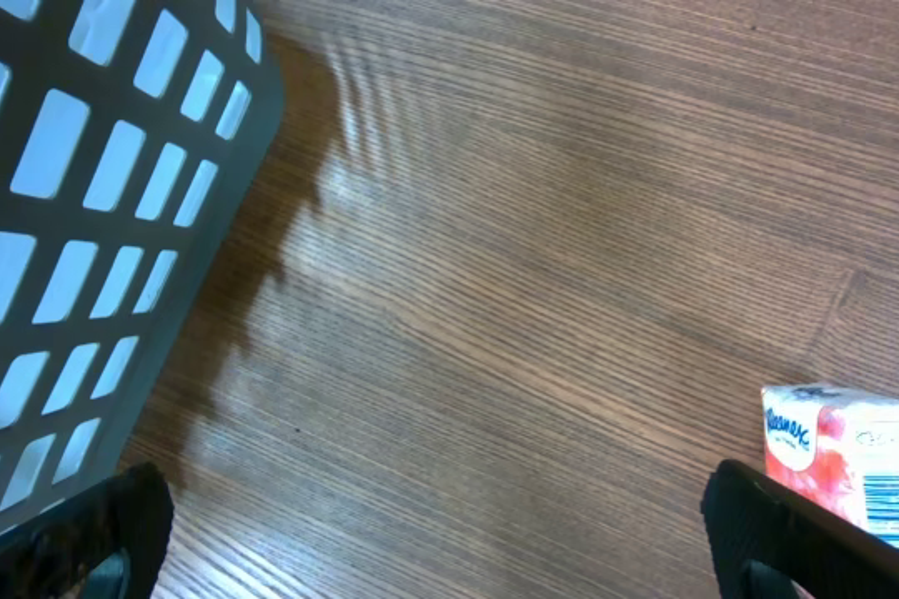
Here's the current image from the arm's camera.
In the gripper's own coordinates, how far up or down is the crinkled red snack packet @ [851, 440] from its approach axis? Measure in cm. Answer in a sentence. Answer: In the gripper frame, the vertical correction needed to align with the crinkled red snack packet @ [851, 440] is 3.7 cm down.
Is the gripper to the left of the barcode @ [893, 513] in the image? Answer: Yes
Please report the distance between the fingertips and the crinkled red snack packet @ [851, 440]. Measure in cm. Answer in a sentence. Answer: The distance from the fingertips to the crinkled red snack packet @ [851, 440] is 14.3 cm.
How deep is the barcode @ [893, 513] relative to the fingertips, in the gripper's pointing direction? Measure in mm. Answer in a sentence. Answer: The remaining forward travel before the fingers are even with the barcode @ [893, 513] is 45 mm.
